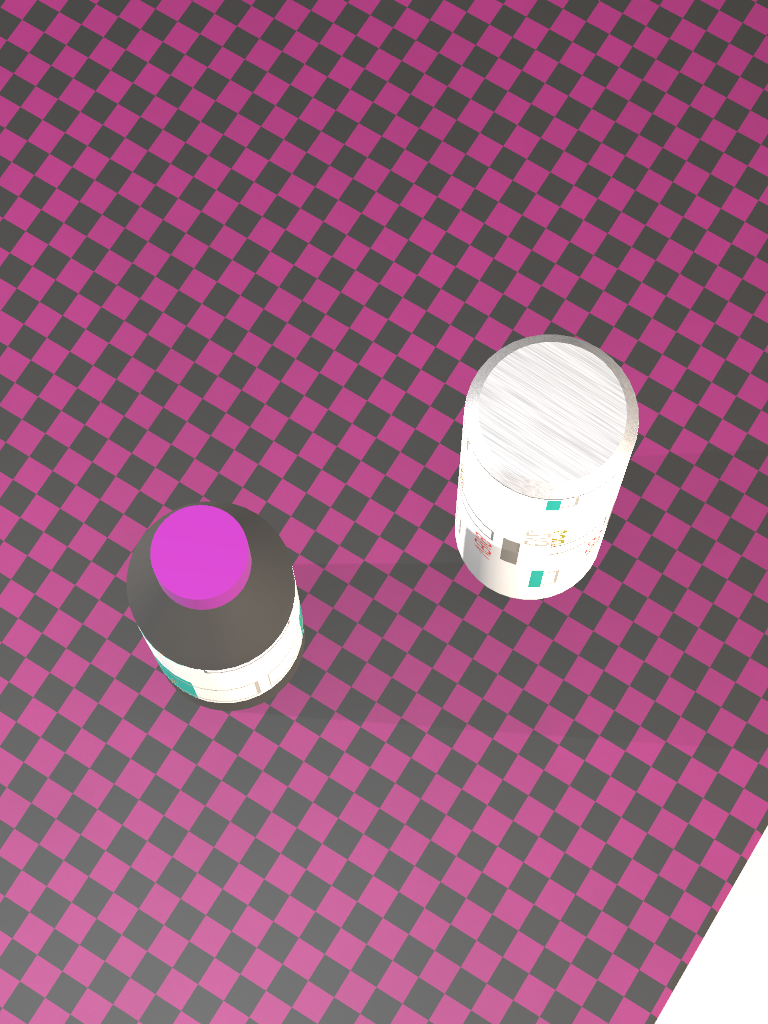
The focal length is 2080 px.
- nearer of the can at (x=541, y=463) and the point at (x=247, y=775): The can at (x=541, y=463)
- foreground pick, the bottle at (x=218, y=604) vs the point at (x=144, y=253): The bottle at (x=218, y=604)
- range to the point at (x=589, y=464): 625mm
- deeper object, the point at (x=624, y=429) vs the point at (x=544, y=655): The point at (x=544, y=655)
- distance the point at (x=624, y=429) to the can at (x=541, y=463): 27mm
